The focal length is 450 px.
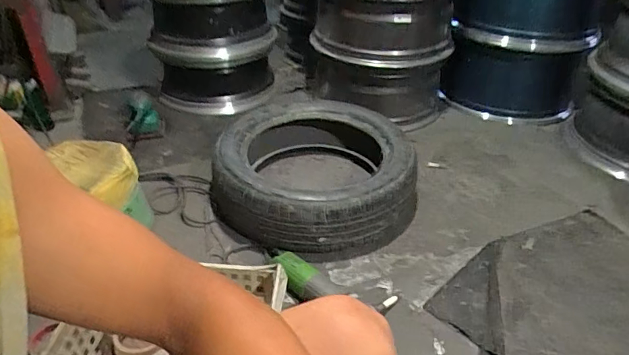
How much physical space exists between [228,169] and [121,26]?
166.2 cm

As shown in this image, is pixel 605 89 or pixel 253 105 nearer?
pixel 605 89

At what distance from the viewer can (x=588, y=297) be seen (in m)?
0.923

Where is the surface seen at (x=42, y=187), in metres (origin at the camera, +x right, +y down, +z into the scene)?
(-0.146, 0.005, 0.243)

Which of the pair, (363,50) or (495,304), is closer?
(495,304)

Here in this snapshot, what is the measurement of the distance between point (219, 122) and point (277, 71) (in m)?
0.445

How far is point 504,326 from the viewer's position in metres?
0.860

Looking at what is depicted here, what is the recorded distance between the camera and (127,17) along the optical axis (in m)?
2.296

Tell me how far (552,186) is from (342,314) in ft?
3.649

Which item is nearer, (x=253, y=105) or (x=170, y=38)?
(x=170, y=38)

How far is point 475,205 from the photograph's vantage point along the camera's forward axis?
1171mm

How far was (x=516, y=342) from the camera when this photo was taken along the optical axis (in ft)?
2.722

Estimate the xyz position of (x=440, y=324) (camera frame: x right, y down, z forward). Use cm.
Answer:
(23.9, 28.0, 86.4)

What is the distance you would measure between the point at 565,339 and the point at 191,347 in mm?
780

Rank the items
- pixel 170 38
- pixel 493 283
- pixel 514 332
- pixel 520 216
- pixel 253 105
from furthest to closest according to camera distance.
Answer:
pixel 253 105 → pixel 170 38 → pixel 520 216 → pixel 493 283 → pixel 514 332

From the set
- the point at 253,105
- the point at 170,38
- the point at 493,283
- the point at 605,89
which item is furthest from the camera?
the point at 253,105

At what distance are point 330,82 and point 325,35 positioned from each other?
21.4 cm

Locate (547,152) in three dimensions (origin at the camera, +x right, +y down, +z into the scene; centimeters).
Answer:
(74.3, -8.1, 145.3)

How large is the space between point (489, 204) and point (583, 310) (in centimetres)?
35.4

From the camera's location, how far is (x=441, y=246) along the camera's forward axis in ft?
3.418

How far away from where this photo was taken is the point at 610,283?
953 millimetres

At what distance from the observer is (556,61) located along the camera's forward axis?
5.079 feet

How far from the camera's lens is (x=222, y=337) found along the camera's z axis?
305 millimetres
